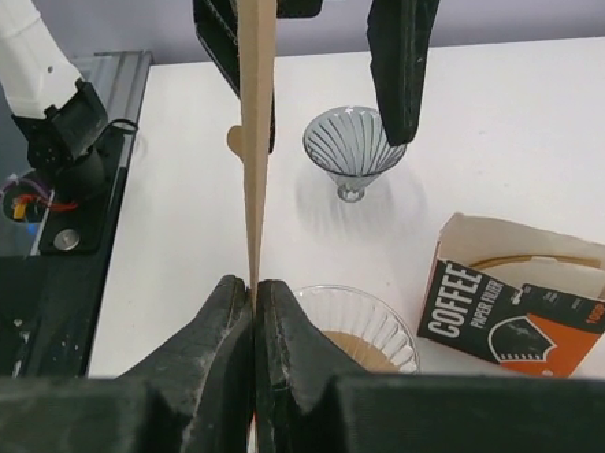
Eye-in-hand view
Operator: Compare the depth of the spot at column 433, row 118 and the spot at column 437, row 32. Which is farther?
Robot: the spot at column 437, row 32
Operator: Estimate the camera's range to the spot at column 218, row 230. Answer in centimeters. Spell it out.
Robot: sixty-one centimetres
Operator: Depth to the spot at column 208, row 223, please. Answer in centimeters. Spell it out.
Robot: sixty-two centimetres
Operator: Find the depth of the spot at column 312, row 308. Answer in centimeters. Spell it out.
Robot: thirty-three centimetres
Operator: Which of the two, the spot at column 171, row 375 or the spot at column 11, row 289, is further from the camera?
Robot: the spot at column 11, row 289
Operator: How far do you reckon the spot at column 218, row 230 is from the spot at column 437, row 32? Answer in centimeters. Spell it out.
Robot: forty-nine centimetres
